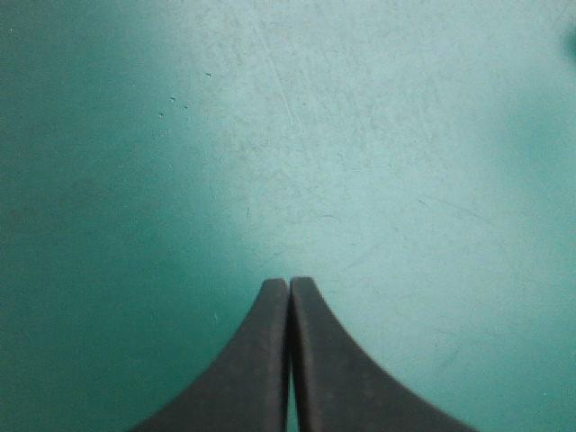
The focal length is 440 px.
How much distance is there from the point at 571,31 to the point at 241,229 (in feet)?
0.873

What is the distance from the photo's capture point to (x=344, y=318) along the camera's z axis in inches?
10.70

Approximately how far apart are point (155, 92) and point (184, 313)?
0.479 ft

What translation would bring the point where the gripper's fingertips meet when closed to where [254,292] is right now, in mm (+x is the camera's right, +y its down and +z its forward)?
(-20, 30, 154)

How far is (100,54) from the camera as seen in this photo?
30.4 centimetres

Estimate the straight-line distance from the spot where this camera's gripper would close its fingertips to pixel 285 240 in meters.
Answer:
0.161

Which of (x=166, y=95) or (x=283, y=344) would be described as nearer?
(x=283, y=344)

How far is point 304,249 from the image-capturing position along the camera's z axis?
0.280 meters

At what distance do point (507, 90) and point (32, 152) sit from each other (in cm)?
31.4

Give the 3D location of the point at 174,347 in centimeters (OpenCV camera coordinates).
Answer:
(-6.6, 9.2, 26.7)

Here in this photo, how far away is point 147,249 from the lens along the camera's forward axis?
0.914ft

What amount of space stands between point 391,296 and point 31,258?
0.222m

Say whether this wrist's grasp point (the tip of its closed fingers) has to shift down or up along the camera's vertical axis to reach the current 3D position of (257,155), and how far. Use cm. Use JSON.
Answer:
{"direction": "up", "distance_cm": 5.7}

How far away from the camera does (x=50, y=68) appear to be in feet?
0.984

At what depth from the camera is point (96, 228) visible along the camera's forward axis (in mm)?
281

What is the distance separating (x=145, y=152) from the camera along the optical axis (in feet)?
0.955

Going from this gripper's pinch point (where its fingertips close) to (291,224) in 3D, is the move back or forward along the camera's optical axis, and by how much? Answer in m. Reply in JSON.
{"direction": "forward", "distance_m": 0.163}

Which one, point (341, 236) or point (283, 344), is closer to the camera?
point (283, 344)

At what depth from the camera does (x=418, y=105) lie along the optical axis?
300 mm

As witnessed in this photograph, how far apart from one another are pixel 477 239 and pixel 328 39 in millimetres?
166

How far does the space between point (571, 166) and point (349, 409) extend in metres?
0.295

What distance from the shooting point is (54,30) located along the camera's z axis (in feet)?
1.005

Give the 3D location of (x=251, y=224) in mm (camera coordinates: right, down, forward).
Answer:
(-21, 20, 282)

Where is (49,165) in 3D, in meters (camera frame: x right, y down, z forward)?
(-0.151, -0.018, 0.287)
